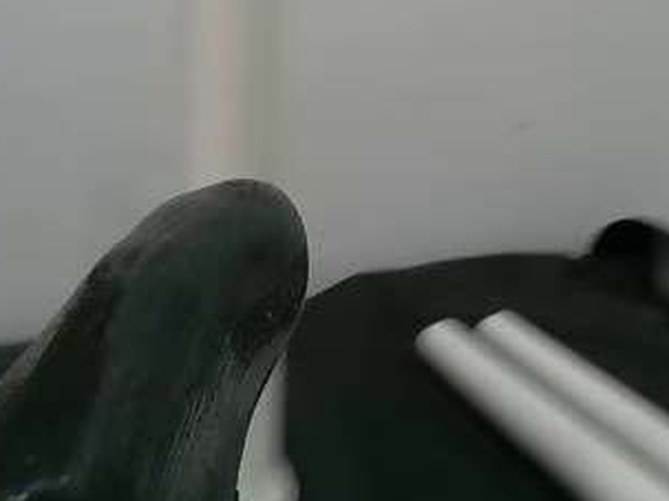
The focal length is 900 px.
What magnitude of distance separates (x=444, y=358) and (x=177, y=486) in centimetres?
53.5

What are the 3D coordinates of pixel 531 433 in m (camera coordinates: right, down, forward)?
(0.112, 0.104, 0.513)

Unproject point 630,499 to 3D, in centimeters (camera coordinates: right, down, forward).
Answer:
(15.1, 12.8, 45.8)

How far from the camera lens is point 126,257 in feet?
0.254

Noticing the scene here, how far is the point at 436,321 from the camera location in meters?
0.657

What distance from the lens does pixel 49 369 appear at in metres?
0.066

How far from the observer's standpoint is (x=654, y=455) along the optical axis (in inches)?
18.76

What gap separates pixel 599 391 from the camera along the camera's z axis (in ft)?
1.726

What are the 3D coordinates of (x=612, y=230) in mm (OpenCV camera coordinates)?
(241, -17, 761)

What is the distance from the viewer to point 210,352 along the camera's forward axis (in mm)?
72

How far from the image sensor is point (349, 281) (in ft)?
2.171

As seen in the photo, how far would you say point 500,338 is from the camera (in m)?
0.600

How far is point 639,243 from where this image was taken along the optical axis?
768 millimetres
